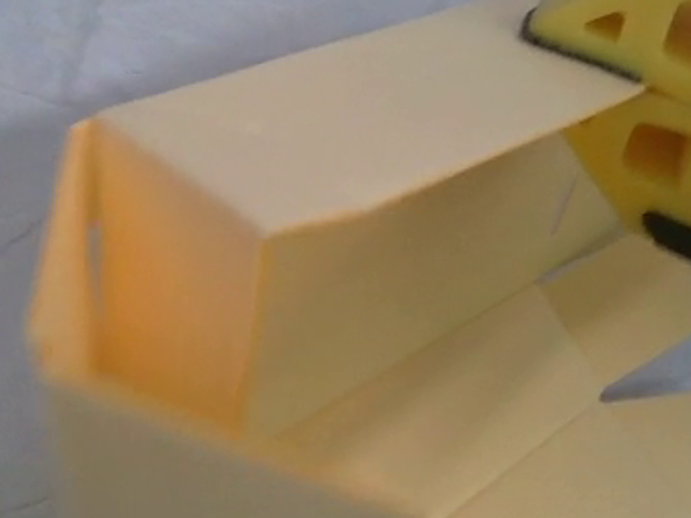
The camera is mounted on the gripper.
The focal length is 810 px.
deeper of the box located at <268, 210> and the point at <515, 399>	the point at <515, 399>
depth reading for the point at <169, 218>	10.2 cm
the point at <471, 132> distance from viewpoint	11.5 cm
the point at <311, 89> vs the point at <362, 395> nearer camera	the point at <311, 89>
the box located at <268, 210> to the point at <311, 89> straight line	3.2 cm
